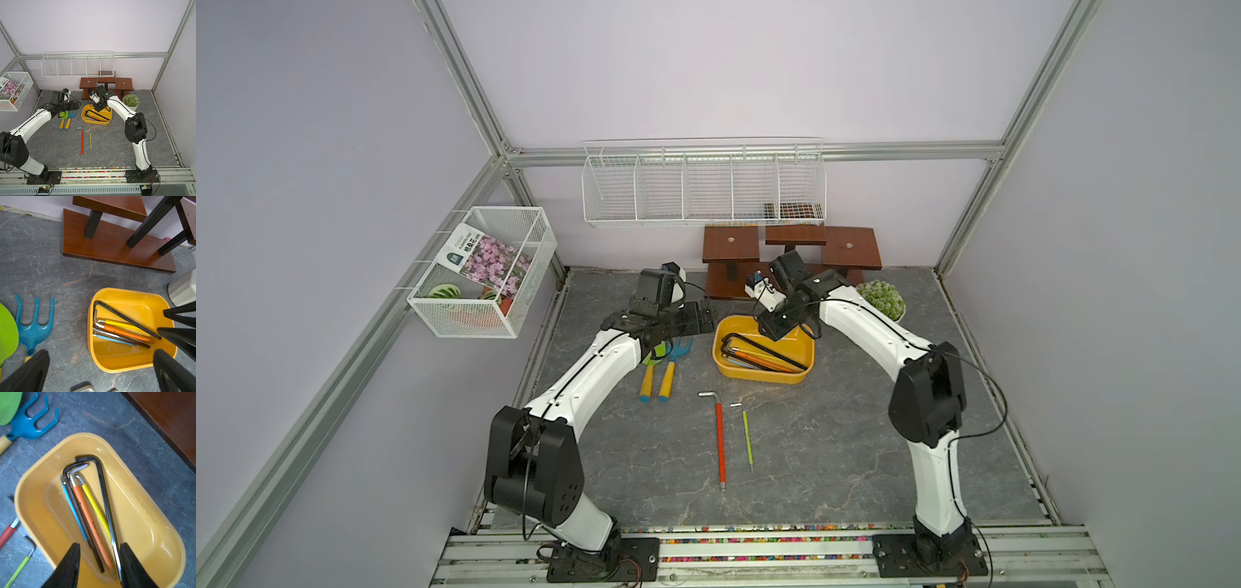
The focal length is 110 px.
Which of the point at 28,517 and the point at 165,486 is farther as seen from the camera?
the point at 165,486

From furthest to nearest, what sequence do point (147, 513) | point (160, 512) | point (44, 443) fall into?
point (44, 443) → point (147, 513) → point (160, 512)

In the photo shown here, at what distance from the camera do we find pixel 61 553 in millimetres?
175

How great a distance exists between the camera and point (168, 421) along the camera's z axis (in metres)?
0.206

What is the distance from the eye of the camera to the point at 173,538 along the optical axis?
15.7 cm

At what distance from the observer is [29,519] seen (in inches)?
6.53

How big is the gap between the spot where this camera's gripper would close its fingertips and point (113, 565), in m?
0.150

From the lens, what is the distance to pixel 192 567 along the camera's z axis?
0.704 ft

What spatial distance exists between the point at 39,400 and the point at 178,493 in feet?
1.109

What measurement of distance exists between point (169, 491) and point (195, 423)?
127 mm

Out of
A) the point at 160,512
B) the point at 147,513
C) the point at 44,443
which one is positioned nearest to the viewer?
the point at 160,512

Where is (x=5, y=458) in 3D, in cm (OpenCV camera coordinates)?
(-19.3, -6.2, 22.9)

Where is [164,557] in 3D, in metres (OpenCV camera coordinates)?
(0.107, 0.101, 0.179)

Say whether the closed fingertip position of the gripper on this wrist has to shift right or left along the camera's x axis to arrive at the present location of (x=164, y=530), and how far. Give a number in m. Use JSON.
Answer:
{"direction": "right", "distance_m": 0.103}

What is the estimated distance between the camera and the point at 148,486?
0.221 m

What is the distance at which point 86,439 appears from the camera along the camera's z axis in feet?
0.534

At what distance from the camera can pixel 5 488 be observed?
0.228 meters

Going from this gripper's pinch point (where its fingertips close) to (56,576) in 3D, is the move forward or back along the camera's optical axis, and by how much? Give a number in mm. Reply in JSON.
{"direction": "back", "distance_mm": 29}

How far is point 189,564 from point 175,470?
6.82 inches

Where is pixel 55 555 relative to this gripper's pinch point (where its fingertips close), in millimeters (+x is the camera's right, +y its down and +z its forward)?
(-62, 40, 66)

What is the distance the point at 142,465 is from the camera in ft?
0.725

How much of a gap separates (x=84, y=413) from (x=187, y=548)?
32.6 cm

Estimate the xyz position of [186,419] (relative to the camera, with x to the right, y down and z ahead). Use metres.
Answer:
(0.168, -0.124, 0.204)

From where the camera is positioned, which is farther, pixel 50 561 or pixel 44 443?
pixel 44 443

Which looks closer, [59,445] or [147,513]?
[59,445]

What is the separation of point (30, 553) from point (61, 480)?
5.81 inches

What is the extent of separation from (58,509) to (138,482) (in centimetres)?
15.8
